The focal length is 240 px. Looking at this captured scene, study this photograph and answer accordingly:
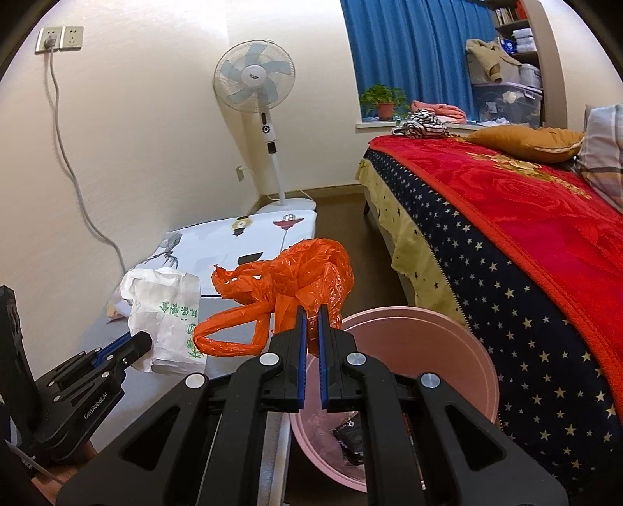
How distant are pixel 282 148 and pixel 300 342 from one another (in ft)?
5.21

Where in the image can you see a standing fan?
[256,90]

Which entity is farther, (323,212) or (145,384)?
(323,212)

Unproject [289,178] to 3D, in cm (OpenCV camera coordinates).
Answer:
(-15.0, -54.0, 159.5)

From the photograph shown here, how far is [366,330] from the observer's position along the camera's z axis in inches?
12.96

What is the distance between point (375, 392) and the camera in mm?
62

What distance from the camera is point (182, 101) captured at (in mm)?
719

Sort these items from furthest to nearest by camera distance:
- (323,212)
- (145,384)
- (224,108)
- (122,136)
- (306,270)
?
(323,212)
(224,108)
(122,136)
(145,384)
(306,270)

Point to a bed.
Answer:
[525,241]

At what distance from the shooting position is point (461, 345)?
0.26 meters

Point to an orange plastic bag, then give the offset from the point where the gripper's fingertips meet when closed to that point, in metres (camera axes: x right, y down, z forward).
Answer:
[284,280], offset (-0.019, -0.020, 0.029)

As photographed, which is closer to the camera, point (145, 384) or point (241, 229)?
point (145, 384)

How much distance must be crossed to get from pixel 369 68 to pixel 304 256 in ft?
7.49

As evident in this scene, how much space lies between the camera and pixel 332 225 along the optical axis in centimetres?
137.1

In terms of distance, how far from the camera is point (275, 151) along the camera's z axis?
1.33m

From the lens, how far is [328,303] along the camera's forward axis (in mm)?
141

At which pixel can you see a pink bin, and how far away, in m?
[424, 357], 0.318 m

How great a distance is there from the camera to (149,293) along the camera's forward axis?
0.19 m

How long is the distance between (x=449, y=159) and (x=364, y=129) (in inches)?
44.11

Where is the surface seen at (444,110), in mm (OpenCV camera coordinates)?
(959, -1049, 1291)

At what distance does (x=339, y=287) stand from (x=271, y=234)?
1.419 feet
